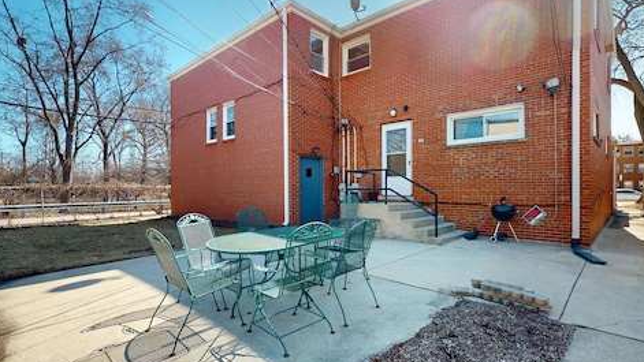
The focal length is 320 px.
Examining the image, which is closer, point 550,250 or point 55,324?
point 55,324

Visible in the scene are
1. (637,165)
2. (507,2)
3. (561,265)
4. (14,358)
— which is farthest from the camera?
(637,165)

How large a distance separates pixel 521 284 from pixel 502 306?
1.03m

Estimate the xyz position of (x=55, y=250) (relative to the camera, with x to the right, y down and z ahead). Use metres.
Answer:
(-5.96, 1.57, 6.98)

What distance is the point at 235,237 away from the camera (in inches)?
164

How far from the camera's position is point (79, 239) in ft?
27.7

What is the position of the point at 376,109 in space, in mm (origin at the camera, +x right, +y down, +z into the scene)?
(1656, -2142, 9671)

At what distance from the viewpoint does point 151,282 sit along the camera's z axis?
4517 mm

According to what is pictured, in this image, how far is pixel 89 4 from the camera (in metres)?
16.3

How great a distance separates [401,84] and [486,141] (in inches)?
115

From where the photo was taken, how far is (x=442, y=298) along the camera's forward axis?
3646mm

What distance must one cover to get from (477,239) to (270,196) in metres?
5.85

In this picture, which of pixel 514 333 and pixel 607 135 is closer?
pixel 514 333

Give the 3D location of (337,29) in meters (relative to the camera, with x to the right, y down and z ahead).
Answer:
(0.49, -4.94, 10.46)

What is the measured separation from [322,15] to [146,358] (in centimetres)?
1004

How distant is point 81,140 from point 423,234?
22797 millimetres

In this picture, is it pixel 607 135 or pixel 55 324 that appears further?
pixel 607 135

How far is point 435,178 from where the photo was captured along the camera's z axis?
834cm

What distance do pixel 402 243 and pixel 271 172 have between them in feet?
15.3

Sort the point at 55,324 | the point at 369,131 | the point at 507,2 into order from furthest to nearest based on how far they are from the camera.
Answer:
1. the point at 369,131
2. the point at 507,2
3. the point at 55,324

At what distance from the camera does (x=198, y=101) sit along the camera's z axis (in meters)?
12.9

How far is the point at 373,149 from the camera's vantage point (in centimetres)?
967

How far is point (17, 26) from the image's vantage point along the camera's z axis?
49.6 feet
